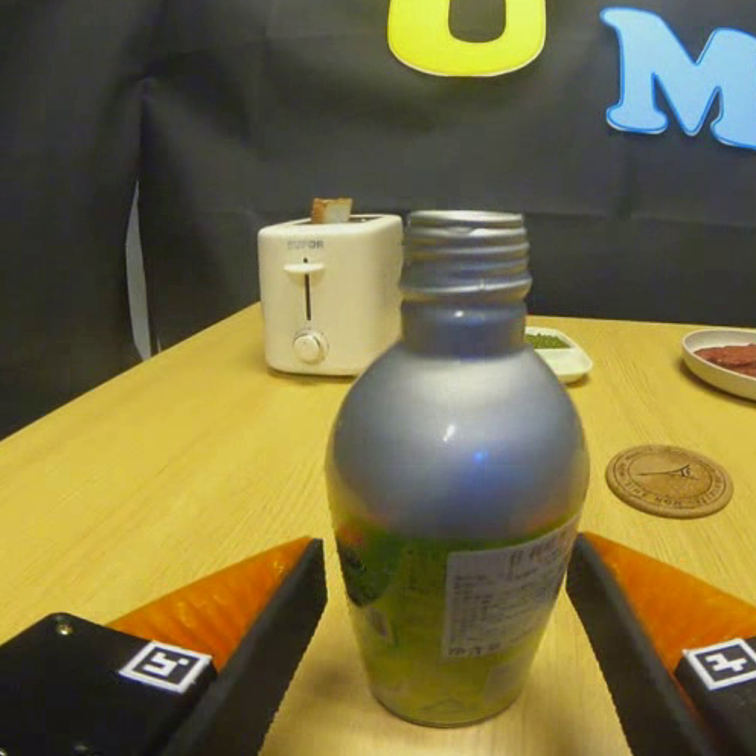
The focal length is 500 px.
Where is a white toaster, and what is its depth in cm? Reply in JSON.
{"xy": [331, 294], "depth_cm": 44.3}
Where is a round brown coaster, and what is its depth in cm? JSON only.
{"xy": [668, 480], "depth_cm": 29.0}
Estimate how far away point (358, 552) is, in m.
0.104
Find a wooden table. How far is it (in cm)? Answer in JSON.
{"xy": [147, 483], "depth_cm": 27.5}
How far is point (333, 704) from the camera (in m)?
0.137
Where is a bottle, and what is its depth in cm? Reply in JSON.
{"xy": [454, 470], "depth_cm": 9.2}
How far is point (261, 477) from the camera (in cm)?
29.8
